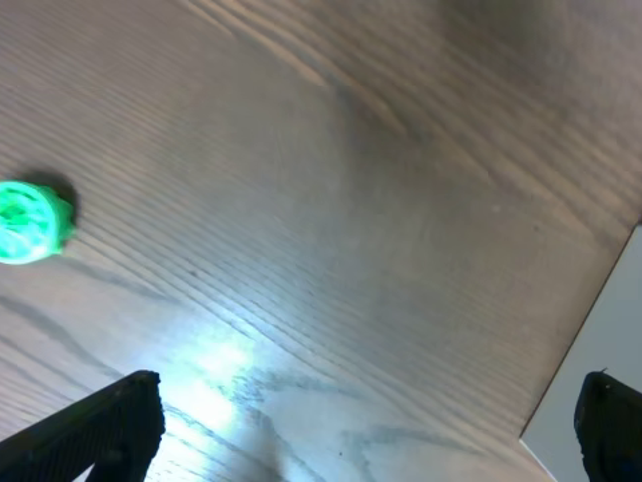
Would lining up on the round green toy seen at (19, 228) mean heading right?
no
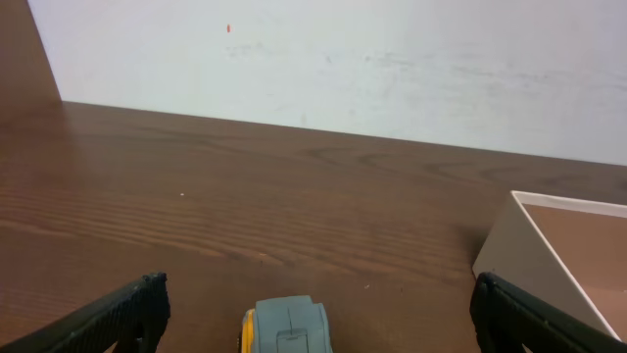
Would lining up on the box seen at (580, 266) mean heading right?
yes
